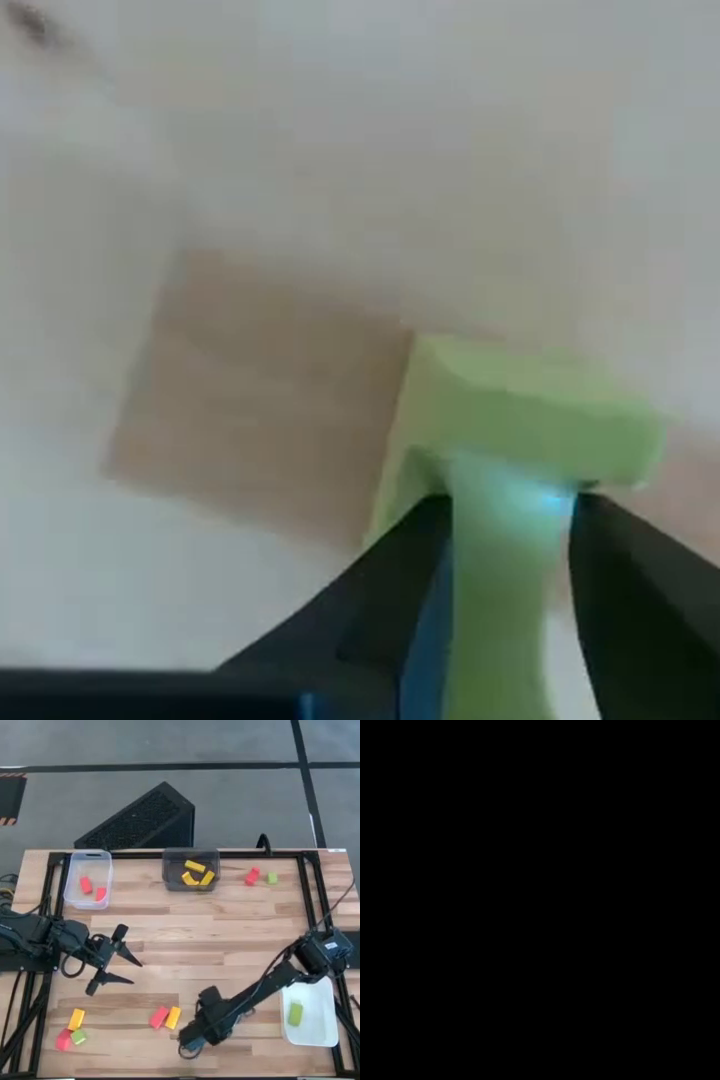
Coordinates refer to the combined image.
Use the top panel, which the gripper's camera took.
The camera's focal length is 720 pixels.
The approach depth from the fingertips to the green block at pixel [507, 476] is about 0.015 m.
